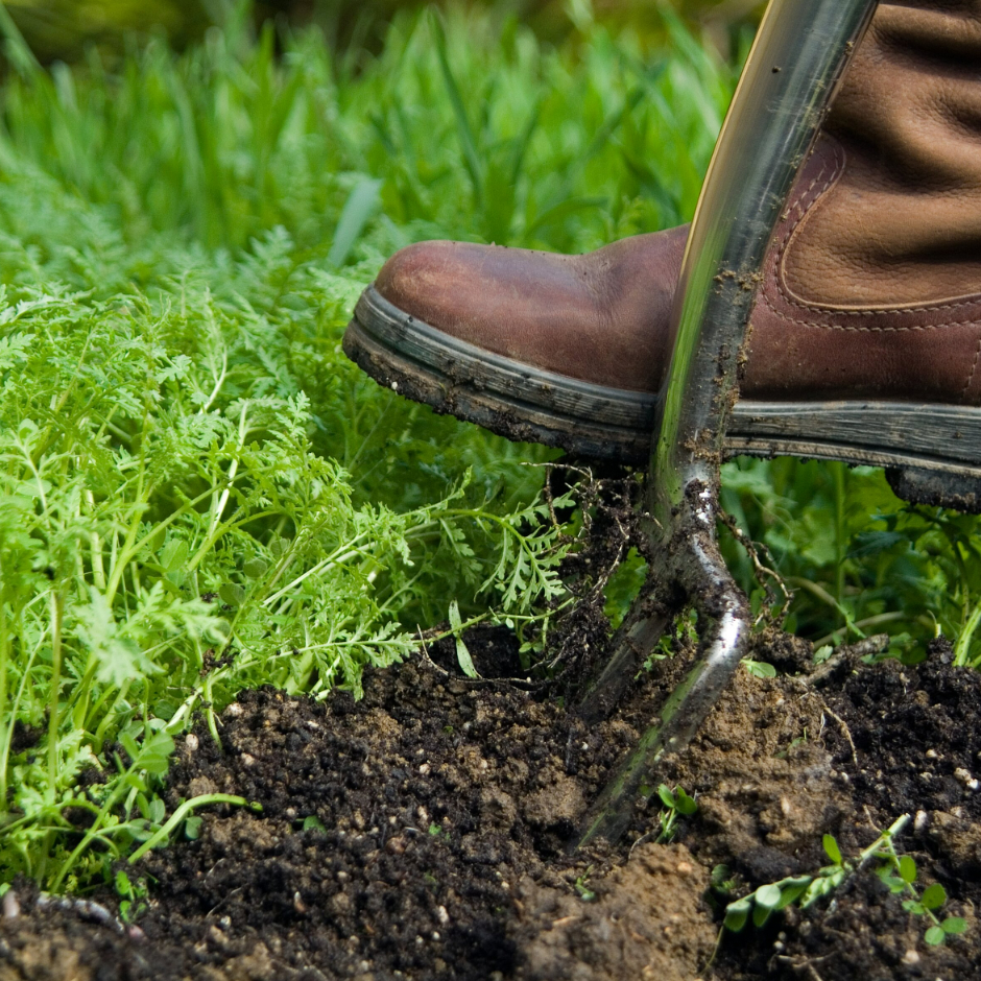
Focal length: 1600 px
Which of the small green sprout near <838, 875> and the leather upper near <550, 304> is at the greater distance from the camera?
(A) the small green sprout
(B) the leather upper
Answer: (B)
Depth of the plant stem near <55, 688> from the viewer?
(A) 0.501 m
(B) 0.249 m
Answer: (A)
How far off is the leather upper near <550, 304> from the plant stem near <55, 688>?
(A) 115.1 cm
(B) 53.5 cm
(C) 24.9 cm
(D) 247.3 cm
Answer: (C)
